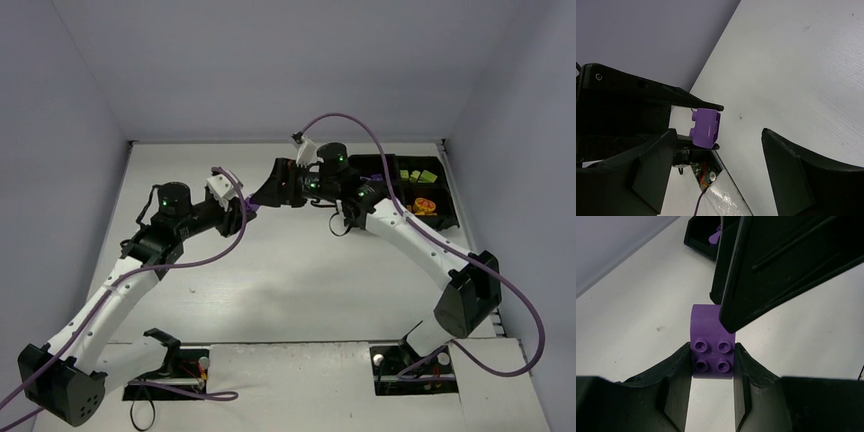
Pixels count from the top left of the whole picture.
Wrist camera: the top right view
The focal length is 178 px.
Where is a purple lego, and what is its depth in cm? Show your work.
Position in the image: (706, 127)
Edges: (702, 147), (707, 109)
Span in the image = √((707 - 702)² + (147 - 109)²) = 38 px
True span ≈ 3.2 cm
Depth = focal length × true span / span in the image = 178 × 3.2 / 38 = 15.0 cm
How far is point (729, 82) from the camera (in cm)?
56.5
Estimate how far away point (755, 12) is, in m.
0.533
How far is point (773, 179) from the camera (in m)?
0.118
